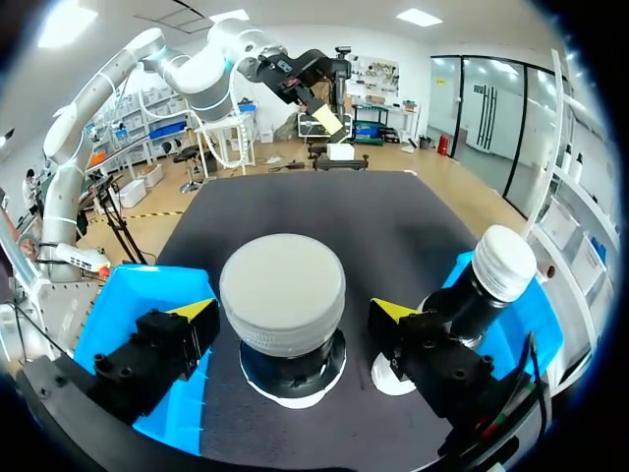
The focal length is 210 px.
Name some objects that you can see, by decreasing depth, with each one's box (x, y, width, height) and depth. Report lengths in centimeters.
white box: [259, 130, 14, 14]; 353.8 cm
red fire extinguisher: [437, 135, 12, 20]; 315.2 cm
blue plastic bin: [149, 121, 37, 19]; 308.1 cm
white storage bin: [142, 164, 21, 24]; 233.6 cm
white box: [327, 144, 28, 17]; 226.9 cm
black stool: [173, 147, 29, 47]; 205.5 cm
white storage bin: [120, 179, 26, 29]; 194.8 cm

